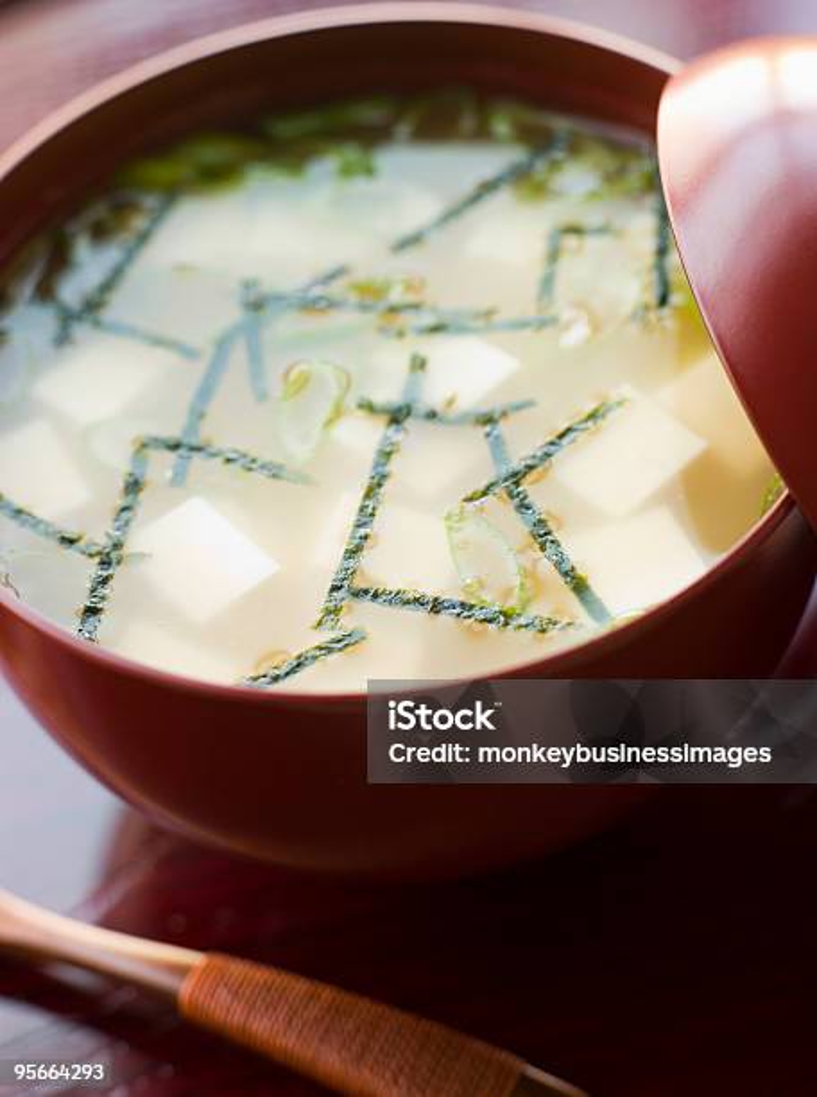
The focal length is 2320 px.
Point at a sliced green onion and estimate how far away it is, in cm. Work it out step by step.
Pixel: (484, 560)
Endpoints: (452, 509), (516, 608)
Span in pixels = sqrt((516 - 452)^2 + (608 - 509)^2) = 118 px
Real span: about 1.5 cm
Depth = focal length * real span / span in pixels = 2320 * 1.5 / 118 = 29.5 cm
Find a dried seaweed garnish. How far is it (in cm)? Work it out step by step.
Pixel: (369, 499)
Endpoints: (326, 628), (420, 355)
Span in pixels = sqrt((420 - 326)^2 + (628 - 355)^2) = 289 px
Real span: about 3.9 cm
Depth = focal length * real span / span in pixels = 2320 * 3.9 / 289 = 31.3 cm
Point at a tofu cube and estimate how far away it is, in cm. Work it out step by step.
Pixel: (627, 457)
Endpoints: (567, 486), (690, 431)
Span in pixels = sqrt((690 - 567)^2 + (486 - 431)^2) = 135 px
Real span: about 1.8 cm
Depth = focal length * real span / span in pixels = 2320 * 1.8 / 135 = 30.9 cm
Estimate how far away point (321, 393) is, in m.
0.33
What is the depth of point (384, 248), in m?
0.35
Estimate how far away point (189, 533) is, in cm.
31.1
